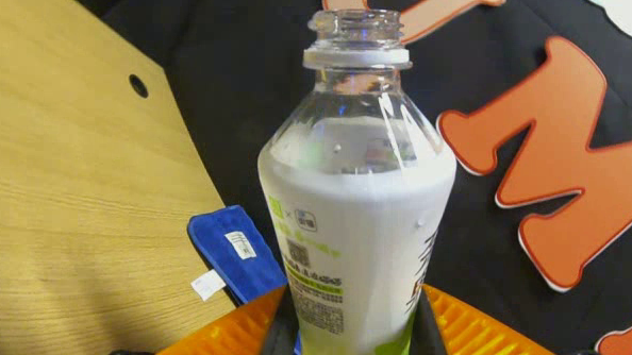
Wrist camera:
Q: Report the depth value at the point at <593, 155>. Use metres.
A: 0.354 m
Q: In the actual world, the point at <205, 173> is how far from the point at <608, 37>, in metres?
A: 0.778 m
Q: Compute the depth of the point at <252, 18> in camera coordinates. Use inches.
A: 21.9 in
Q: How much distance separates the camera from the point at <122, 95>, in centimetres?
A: 47.4 cm
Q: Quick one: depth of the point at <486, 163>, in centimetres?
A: 40.9 cm
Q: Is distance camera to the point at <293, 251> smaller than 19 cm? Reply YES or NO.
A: YES
